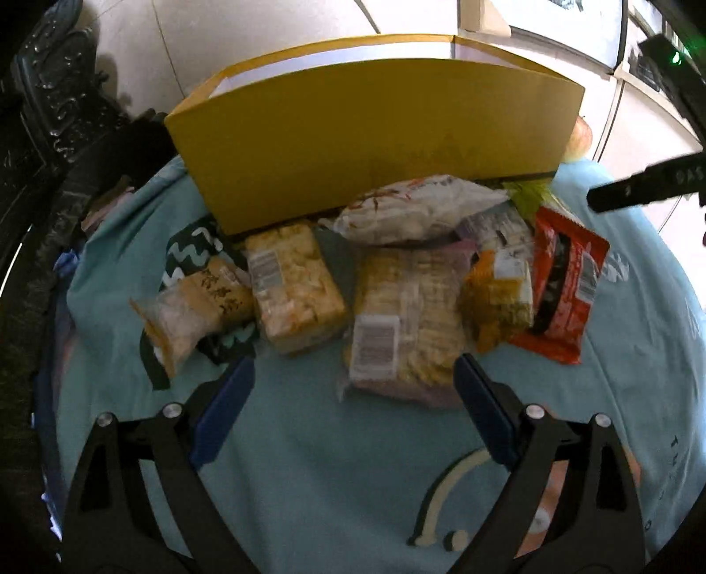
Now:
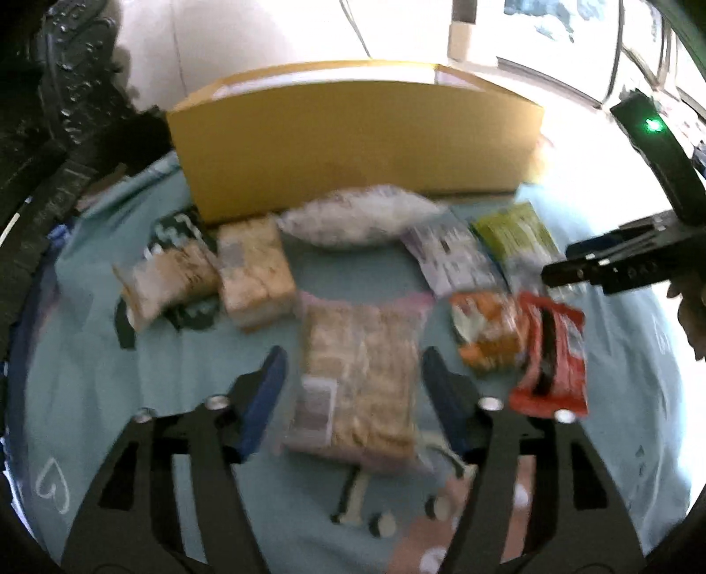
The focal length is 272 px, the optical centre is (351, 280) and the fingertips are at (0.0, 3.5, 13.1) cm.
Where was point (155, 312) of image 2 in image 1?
[188, 349]
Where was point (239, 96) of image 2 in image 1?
[246, 87]
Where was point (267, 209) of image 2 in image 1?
[300, 215]
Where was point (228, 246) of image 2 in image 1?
[260, 261]
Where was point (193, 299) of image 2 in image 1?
[228, 327]
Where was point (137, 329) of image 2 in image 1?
[169, 368]
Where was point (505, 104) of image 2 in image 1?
[540, 79]
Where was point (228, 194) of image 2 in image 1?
[253, 203]
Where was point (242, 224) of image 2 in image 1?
[272, 234]
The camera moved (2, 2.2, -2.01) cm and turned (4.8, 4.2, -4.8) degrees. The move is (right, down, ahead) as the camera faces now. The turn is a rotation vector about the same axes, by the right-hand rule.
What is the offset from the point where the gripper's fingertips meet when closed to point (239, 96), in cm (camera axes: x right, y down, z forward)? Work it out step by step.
Match in image 1: (246, 87)
Lens distortion: too large to triangulate
Depth ≈ 13.1 cm
Right of the camera ≈ -7.0 cm
Down from the camera ≈ -11.6 cm
From the fingertips = (right, down, depth) - fingertips = (-7.0, -11.6, 13.1) - (0.0, 3.5, 13.1) = (-7.0, -15.1, 0.0) cm
Between the fingers? no
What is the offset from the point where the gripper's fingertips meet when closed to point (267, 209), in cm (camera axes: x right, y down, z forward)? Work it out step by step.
Match in image 1: (300, 215)
Lens distortion: small
Without the rotation = (300, 215) rotated by (-4.8, -4.2, 4.8) degrees = (285, 233)
Parallax in y = 233 - 209 = 24 px
Pixels from centre = 233 - 280 = -47 px
Depth = (focal length · move down - pixels from centre · move ahead) / parallax = (272 · 2.2 - (-47) · (-2.01)) / 24 = (598.4 - 94.47) / 24 = 503.93 / 24 = 21.0 cm
Right of the camera ≈ -6.9 cm
Down from the camera ≈ -5.8 cm
From the fingertips = (right, down, depth) - fingertips = (-6.9, -5.8, 21.0) - (0.0, 3.5, 13.1) = (-6.9, -9.3, 7.9) cm
Between the fingers? no
